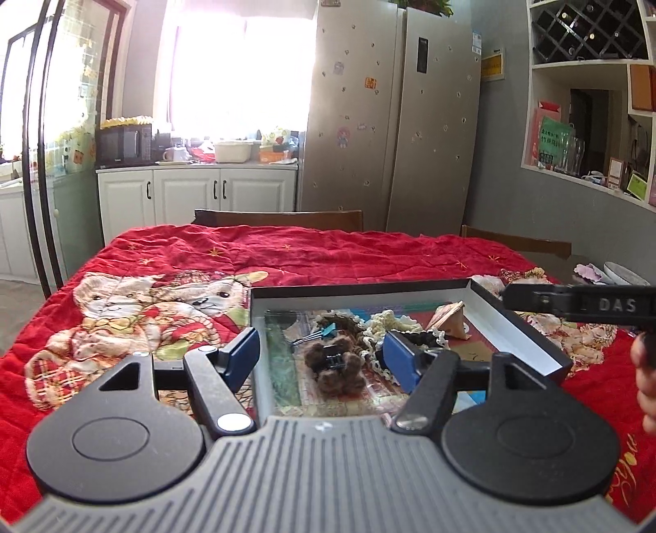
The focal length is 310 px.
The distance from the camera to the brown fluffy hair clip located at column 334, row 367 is 24 cm.
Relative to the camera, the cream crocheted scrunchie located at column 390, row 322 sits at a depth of 33 cm.
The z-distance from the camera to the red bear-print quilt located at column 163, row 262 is 46 cm.
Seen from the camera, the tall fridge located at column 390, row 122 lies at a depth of 136 cm.
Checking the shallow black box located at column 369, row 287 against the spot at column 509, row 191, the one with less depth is the shallow black box located at column 369, row 287.
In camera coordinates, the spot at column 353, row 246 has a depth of 60 cm.
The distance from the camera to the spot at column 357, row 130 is 136 cm.
